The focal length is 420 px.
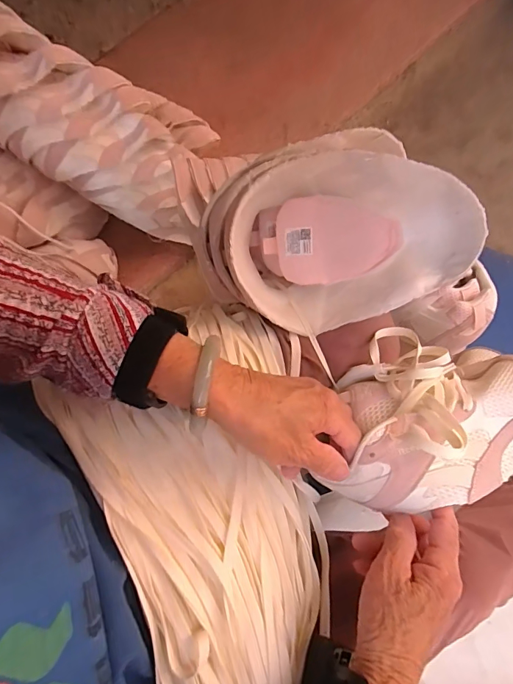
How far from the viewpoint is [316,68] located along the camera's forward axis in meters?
0.92

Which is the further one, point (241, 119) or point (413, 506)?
point (241, 119)

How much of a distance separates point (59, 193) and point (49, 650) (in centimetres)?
64.7

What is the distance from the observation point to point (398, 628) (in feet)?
0.85

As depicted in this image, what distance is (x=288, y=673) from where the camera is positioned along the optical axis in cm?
29.4

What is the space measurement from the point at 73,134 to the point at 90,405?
0.44m

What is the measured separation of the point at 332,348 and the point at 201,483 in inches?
6.43

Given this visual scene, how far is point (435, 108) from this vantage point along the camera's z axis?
2.778 ft

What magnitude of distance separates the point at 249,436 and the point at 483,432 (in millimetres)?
191

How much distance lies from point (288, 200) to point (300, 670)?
379 millimetres

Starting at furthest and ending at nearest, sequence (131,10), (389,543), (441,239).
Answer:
1. (131,10)
2. (441,239)
3. (389,543)

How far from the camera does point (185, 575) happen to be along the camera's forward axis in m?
0.31

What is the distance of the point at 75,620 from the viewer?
23.7 centimetres

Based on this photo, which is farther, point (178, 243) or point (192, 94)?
point (192, 94)

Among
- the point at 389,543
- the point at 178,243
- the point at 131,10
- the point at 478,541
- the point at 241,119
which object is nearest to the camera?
the point at 389,543

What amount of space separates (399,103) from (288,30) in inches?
12.25

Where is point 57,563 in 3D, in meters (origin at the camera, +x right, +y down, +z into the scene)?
(-0.107, 0.121, 0.238)

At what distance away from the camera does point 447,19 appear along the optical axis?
0.94 metres

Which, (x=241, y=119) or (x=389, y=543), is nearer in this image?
(x=389, y=543)

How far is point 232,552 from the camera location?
315mm

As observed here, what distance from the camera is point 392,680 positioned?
0.25m

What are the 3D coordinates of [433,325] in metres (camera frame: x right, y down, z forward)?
(0.222, -0.021, 0.507)

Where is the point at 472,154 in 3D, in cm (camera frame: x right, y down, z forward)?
(44.1, -38.0, 82.4)
